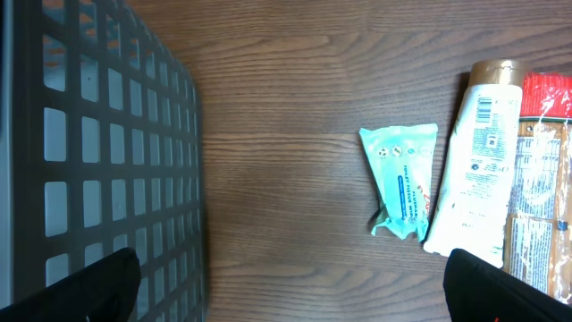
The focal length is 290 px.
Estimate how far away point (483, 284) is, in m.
0.075
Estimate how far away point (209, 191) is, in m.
0.377
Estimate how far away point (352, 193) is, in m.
0.349
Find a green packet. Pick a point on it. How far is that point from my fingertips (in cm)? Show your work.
Where the fingertips would meet: at (284, 264), depth: about 9.5 cm
Green packet: at (398, 146), depth: about 31.5 cm
Ahead = object depth - fingertip depth = 31.5 - 9.5 = 22.0 cm
Right of the fingertips: about 12.2 cm
Down from the fingertips: about -5.1 cm
Straight-line distance = sqrt(ahead^2 + right^2 + down^2) = sqrt(22.0^2 + 12.2^2 + (-5.1)^2) = 25.7 cm
